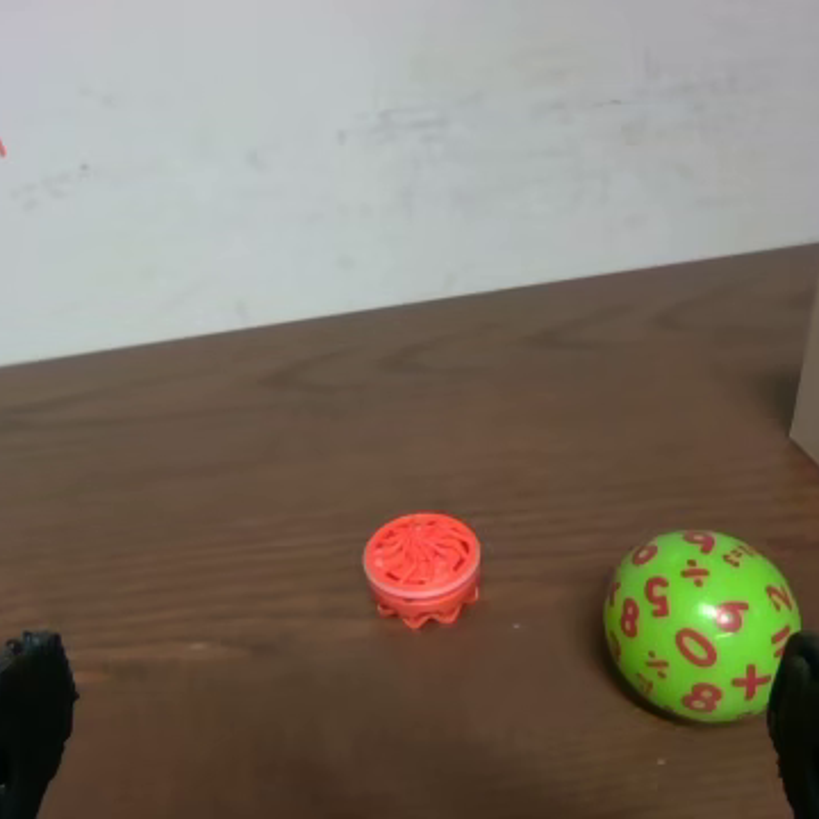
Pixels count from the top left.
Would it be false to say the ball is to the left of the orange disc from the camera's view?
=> yes
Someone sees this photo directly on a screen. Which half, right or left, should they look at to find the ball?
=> right
